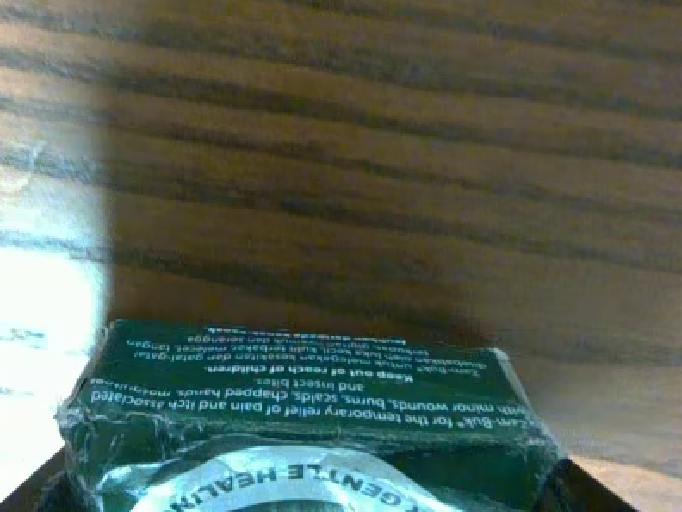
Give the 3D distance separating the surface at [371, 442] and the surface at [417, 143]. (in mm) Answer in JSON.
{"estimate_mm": 41}
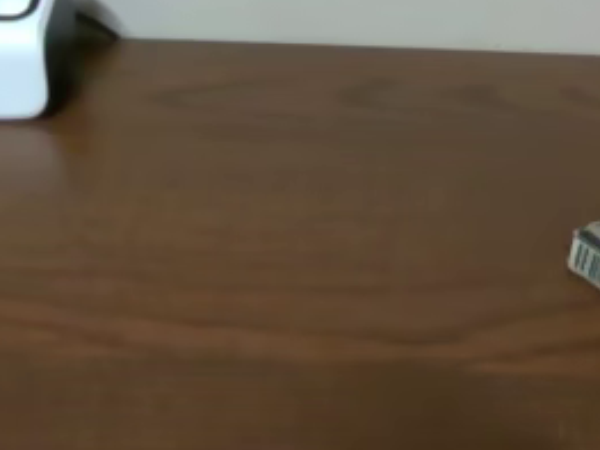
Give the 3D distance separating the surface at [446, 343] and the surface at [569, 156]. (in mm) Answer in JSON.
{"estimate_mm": 190}
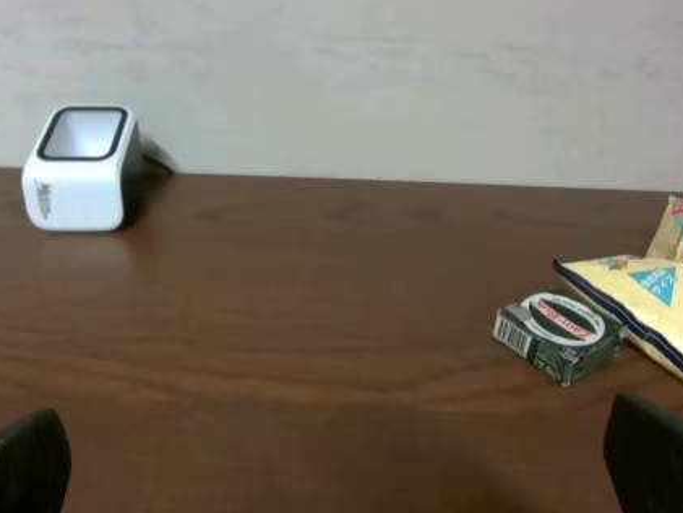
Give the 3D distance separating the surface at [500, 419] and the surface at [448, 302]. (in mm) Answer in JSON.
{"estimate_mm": 117}
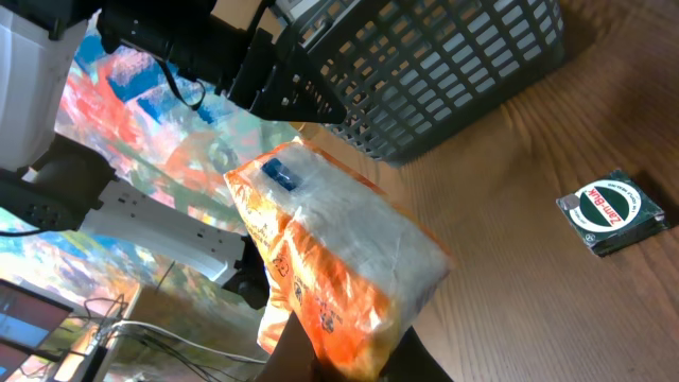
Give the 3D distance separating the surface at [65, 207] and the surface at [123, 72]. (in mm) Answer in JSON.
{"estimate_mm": 665}
